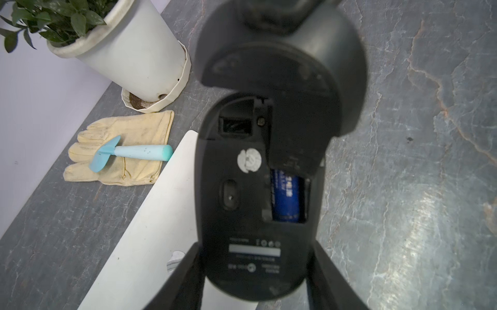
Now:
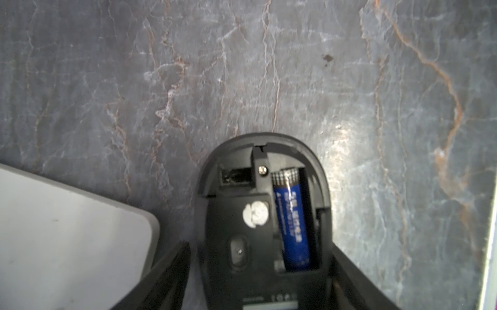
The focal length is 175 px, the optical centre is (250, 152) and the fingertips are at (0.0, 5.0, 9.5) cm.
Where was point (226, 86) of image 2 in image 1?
[347, 143]
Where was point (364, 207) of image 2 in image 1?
[426, 223]
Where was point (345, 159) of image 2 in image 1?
[416, 194]
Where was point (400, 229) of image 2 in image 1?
[453, 244]
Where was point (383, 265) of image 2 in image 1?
[437, 261]
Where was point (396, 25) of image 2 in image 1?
[459, 127]
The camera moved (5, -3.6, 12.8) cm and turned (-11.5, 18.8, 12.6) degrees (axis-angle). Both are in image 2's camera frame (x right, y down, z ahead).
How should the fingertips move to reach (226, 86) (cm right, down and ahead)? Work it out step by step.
In image 1: (347, 143)
Lens distortion: small
Corrected for the turn = (347, 143) rotated by (11.5, -18.8, -12.6) degrees = (276, 96)
Disparity in x = 276 - 226 = 50 px
Pixels from centre = 276 - 250 = 26 px
Depth = (focal length * move right - pixels from centre * move ahead) / disparity = (175 * 5 - 26 * 12.8) / 50 = (875 - 332.8) / 50 = 542.2 / 50 = 10.8 cm
Right of the camera: about -1.5 cm
Down from the camera: about -3.8 cm
From the fingertips = (right, down, depth) - fingertips = (-1.5, -3.8, 10.8) - (0.0, 5.0, 9.5) = (-1.5, -8.8, 1.3) cm
Would the fingertips close on that exact spot? no
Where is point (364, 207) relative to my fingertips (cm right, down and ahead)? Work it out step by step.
In image 1: (426, 223)
Lens distortion: small
Corrected for the turn = (426, 223) rotated by (11.5, -18.8, -12.6) degrees = (338, 150)
Disparity in y = 150 - 207 = -57 px
Pixels from centre = 150 - 152 = -2 px
Depth = (focal length * move down - pixels from centre * move ahead) / disparity = (175 * (-3.6) - (-2) * 12.8) / (-57) = (-630 - (-25.6)) / (-57) = -604.4 / (-57) = 10.6 cm
Right of the camera: about 6.9 cm
Down from the camera: about 3.1 cm
From the fingertips = (right, down, depth) - fingertips = (6.9, 3.1, 10.6) - (0.0, 5.0, 9.5) = (6.9, -1.9, 1.1) cm
Would the fingertips close on that exact spot? no
